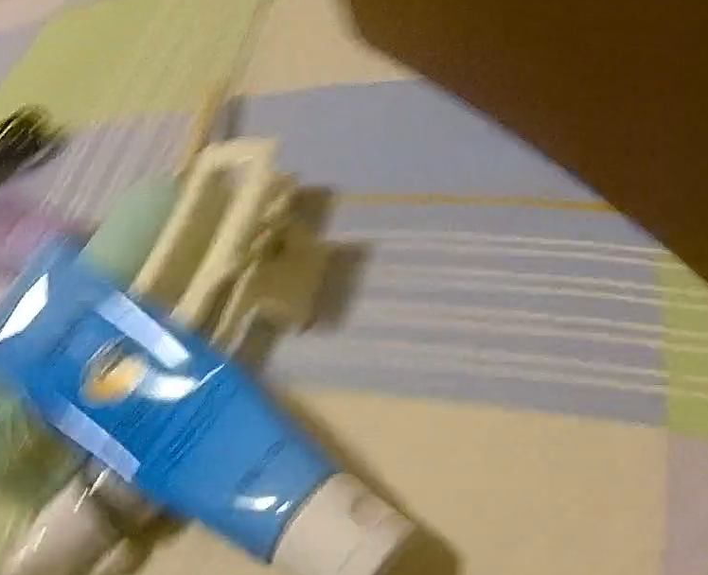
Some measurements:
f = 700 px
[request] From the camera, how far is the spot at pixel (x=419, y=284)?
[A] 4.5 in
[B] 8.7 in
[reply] B
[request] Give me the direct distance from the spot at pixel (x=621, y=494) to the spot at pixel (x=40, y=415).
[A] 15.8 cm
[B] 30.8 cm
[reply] A
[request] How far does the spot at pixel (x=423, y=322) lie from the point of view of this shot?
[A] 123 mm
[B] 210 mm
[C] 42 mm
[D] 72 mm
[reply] B
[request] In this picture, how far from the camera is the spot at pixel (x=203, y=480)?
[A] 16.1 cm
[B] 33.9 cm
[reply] A
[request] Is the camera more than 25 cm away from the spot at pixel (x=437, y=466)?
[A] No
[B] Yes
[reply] A
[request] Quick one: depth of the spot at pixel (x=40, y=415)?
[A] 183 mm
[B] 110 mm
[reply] A
